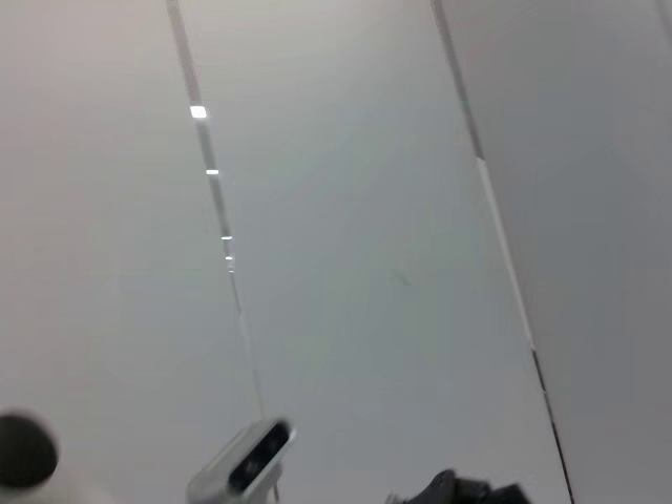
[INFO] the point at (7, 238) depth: 81.7 cm
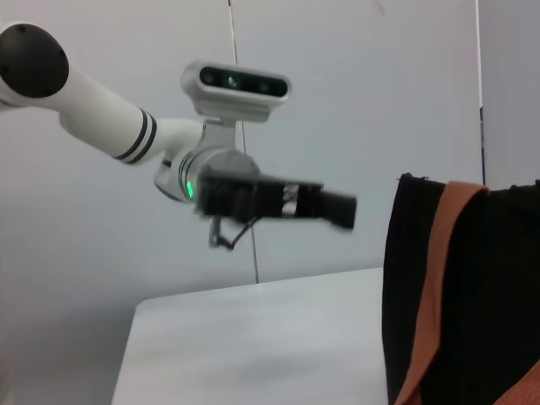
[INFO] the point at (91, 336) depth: 83.5 cm
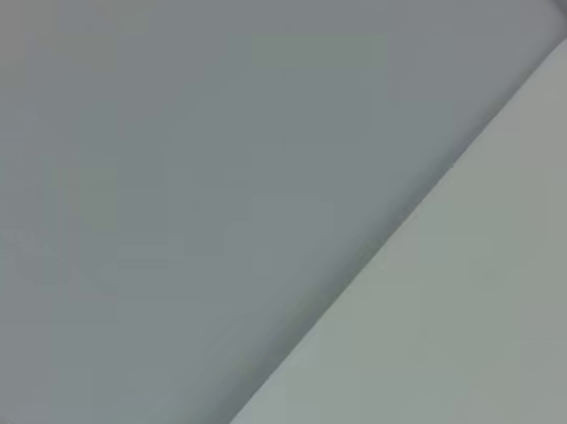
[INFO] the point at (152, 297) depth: 72.0 cm
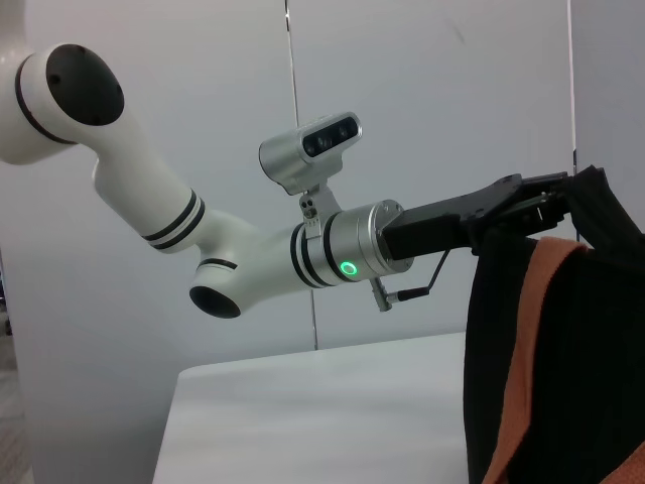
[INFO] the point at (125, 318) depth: 82.5 cm
